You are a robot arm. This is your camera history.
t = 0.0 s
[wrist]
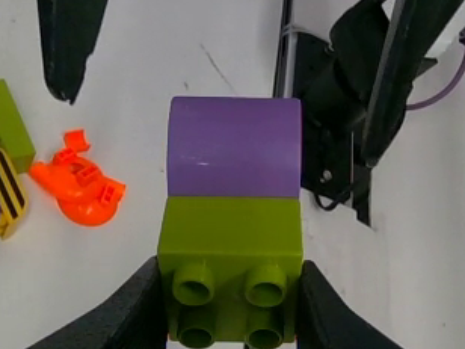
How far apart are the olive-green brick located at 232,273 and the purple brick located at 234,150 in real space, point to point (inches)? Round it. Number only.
1
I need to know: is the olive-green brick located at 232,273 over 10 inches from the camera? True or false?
False
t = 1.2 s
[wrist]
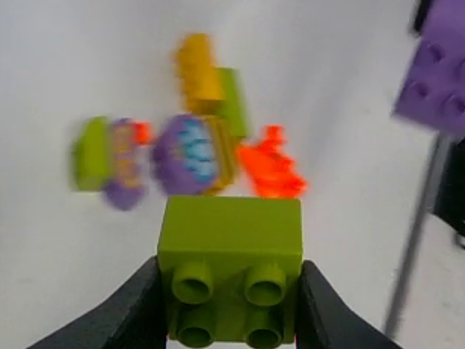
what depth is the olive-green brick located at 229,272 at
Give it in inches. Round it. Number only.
5
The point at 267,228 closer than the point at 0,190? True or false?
True
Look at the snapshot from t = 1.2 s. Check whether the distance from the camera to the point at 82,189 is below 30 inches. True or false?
True
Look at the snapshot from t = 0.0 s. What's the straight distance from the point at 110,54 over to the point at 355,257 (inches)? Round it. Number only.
12
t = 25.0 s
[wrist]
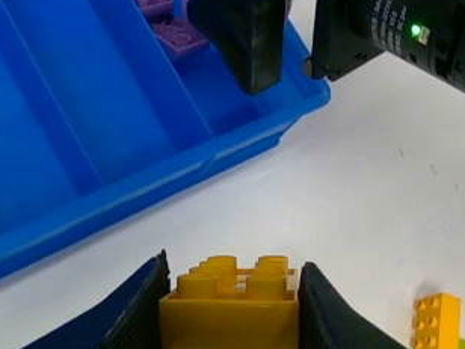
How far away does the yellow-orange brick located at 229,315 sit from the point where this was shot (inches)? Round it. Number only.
5
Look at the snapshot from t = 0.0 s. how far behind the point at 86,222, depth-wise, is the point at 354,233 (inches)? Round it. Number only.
5
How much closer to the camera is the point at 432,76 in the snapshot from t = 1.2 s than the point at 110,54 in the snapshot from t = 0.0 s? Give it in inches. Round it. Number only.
12
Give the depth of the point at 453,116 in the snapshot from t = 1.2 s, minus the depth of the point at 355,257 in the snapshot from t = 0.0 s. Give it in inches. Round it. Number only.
-13
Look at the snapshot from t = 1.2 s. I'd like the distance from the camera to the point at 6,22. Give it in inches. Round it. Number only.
18
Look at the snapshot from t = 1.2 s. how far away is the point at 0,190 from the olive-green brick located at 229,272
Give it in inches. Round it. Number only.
13
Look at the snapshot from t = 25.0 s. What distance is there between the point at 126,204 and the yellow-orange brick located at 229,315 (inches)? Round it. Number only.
11
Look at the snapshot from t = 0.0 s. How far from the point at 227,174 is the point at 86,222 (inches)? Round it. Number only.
13
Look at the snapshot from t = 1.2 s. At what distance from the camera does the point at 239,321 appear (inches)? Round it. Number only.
5
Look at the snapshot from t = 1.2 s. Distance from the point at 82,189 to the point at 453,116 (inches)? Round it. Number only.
11
